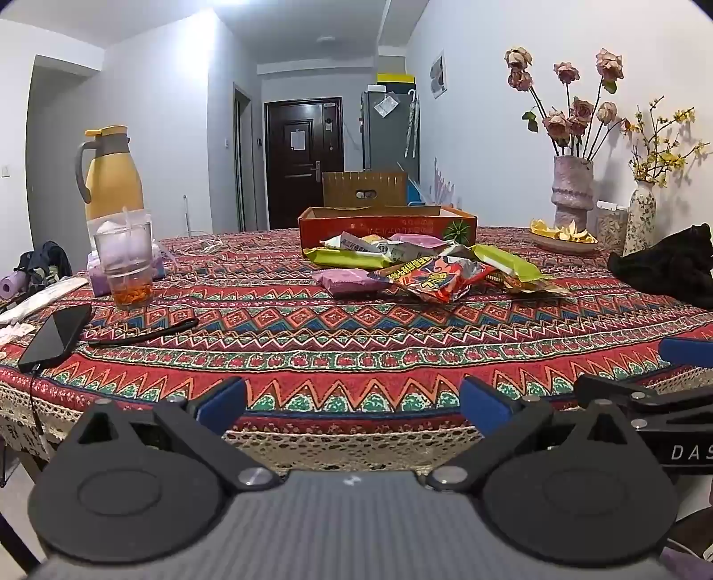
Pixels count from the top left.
(1) For this image, determine the depth of point [220, 116].
Solution: Approximately 2832 mm.
(2) Is point [449, 373] in excess of 100 mm from the lens? Answer yes or no.
Solution: Yes.
(3) Give the depth of point [433, 427] relative to the camera.
Solution: 195 mm.
(4) What's the camera's distance to point [497, 102]?
Solution: That's 1380 mm.
